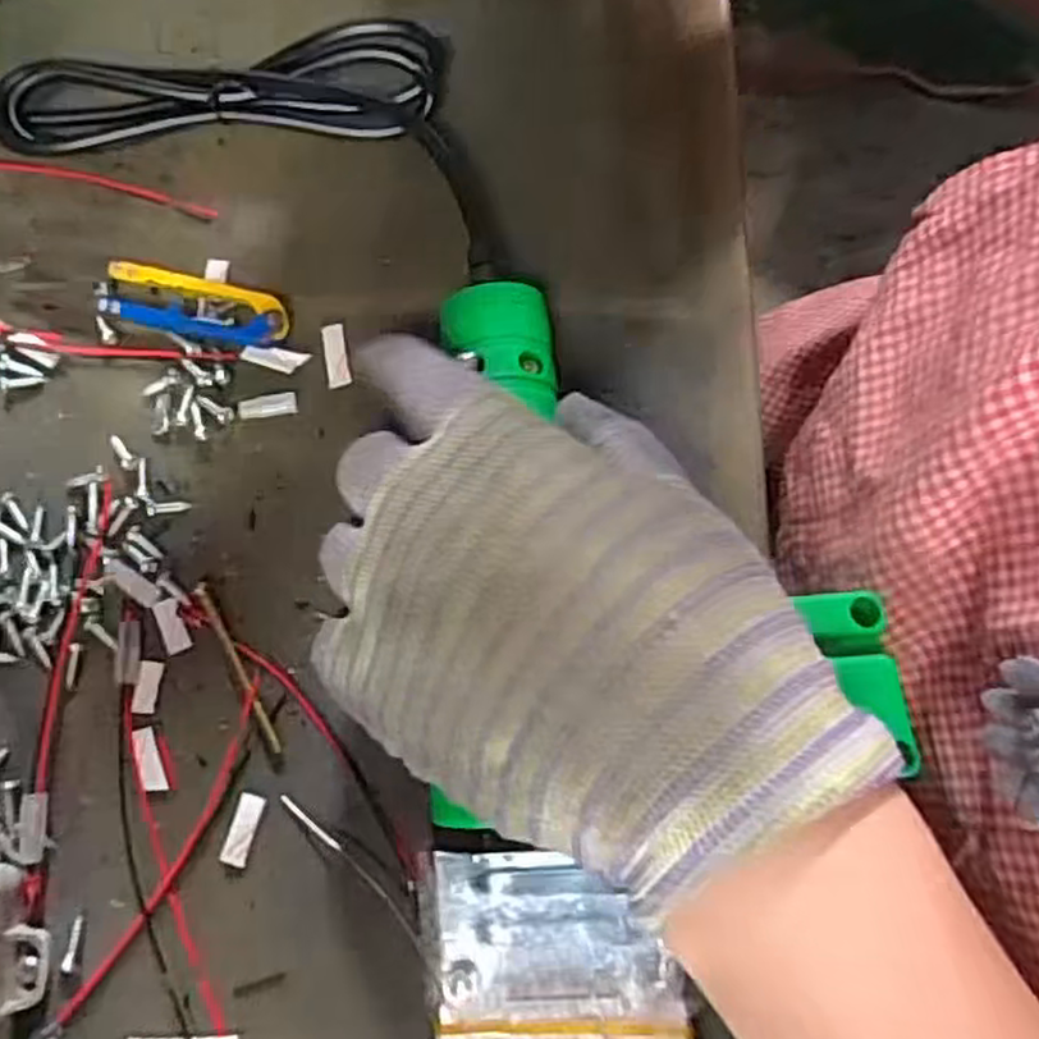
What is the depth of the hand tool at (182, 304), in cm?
31.7
